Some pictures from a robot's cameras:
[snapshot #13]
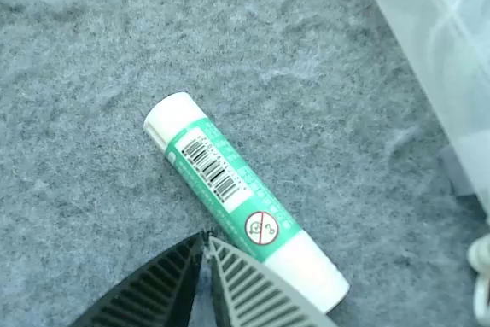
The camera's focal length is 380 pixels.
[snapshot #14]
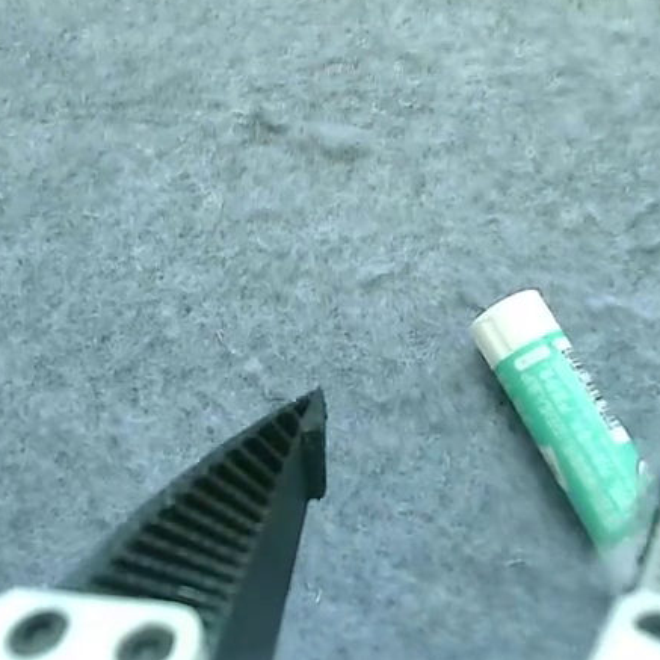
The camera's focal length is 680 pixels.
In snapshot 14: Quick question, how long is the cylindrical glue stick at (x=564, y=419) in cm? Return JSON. {"result_cm": 5.9}
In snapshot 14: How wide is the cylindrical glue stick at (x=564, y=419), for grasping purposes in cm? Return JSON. {"result_cm": 1.8}
